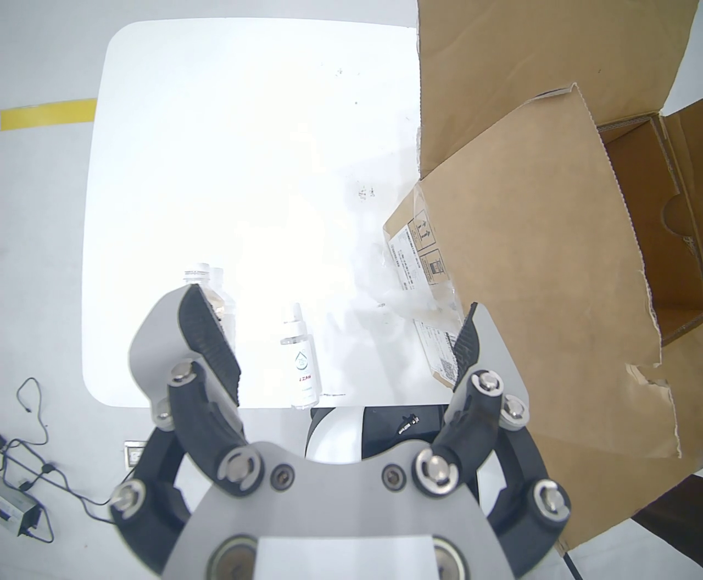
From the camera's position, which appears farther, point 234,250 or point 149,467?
point 234,250

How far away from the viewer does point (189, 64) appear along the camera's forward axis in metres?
0.374

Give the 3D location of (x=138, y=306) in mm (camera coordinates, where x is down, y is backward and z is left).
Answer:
(19, -364, 290)

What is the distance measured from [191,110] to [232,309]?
0.303 m

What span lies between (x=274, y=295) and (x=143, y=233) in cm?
20.9

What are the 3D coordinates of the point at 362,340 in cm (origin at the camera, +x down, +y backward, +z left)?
(7.0, -38.6, -3.1)

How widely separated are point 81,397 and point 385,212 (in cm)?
122.0

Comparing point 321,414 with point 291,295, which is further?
point 321,414

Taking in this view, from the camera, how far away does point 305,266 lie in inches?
15.02

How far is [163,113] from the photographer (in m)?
0.371

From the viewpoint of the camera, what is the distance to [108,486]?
87.2 cm

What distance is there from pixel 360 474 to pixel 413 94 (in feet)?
1.632

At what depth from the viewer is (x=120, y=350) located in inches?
14.24

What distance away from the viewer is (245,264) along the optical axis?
376mm

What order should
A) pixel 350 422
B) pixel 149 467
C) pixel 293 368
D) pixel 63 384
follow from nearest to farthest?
pixel 149 467, pixel 293 368, pixel 350 422, pixel 63 384

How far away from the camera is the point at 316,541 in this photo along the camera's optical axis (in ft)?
0.158

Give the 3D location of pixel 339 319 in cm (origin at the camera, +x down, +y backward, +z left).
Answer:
(3.9, -38.4, 0.2)

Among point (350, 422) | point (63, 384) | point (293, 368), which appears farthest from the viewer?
point (63, 384)

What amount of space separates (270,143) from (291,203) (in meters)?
0.096

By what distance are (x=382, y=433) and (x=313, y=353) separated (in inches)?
20.53

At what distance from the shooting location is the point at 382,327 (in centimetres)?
38.8

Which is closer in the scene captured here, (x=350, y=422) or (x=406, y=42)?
(x=406, y=42)

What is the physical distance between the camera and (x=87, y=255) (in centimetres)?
36.2
